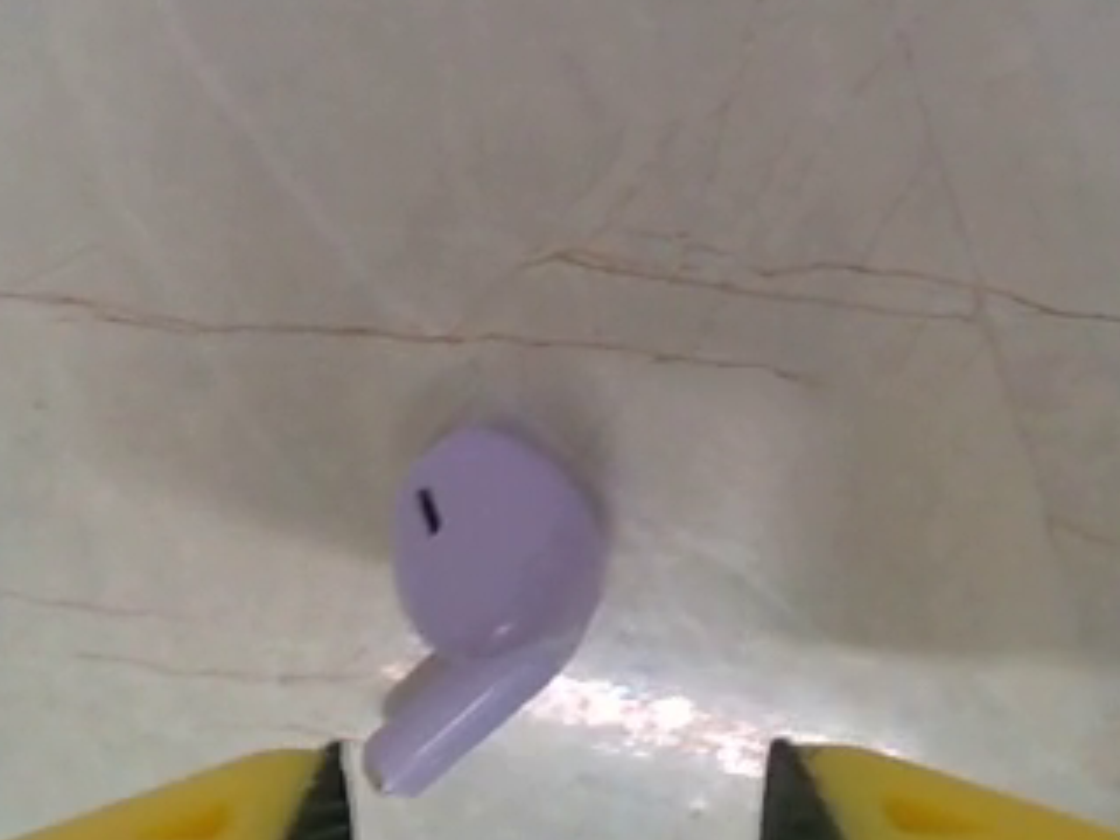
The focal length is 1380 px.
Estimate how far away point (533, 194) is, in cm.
9.7
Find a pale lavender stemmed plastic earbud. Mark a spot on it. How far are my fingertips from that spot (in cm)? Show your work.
Where the fingertips would meet: pixel (554, 817), depth ≈ 9.3 cm
Pale lavender stemmed plastic earbud: pixel (498, 540), depth ≈ 10.1 cm
Forward = object depth - fingertip depth = 10.1 - 9.3 = 0.8 cm
Right of the fingertips ≈ -0.4 cm
Down from the fingertips ≈ -1.7 cm
Straight-line distance = sqrt(forward^2 + right^2 + down^2) = sqrt(0.8^2 + (-0.4)^2 + (-1.7)^2) = 1.9 cm
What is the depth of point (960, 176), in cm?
9.1
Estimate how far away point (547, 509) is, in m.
0.101
